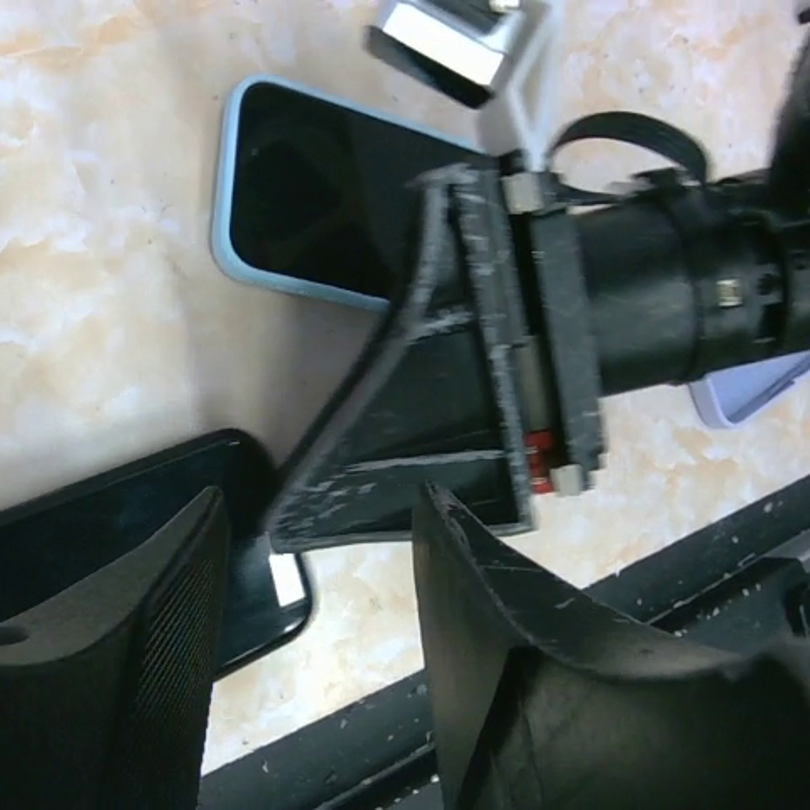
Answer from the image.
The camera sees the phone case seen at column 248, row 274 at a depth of twenty-five centimetres.
